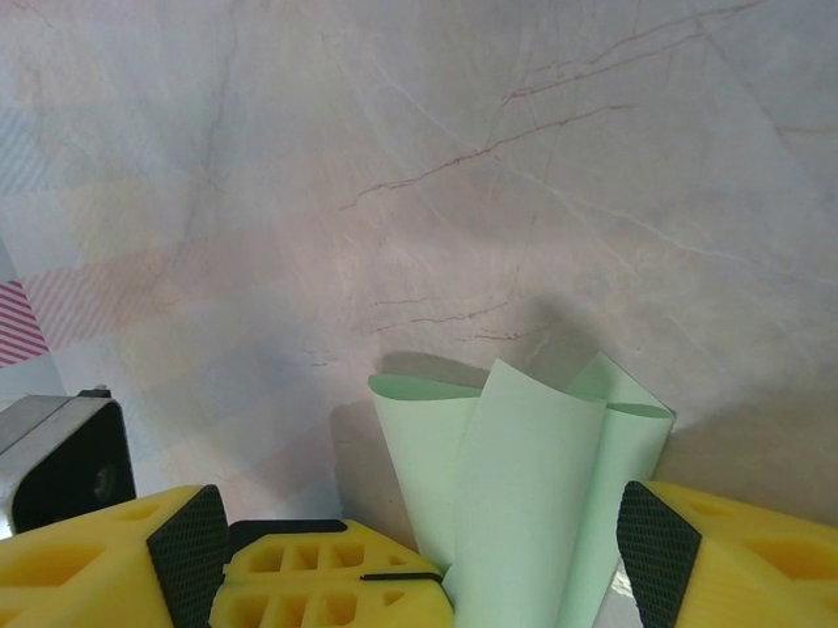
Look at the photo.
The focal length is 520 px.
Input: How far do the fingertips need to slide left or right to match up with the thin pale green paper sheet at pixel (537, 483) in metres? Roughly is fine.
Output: right by 0.02
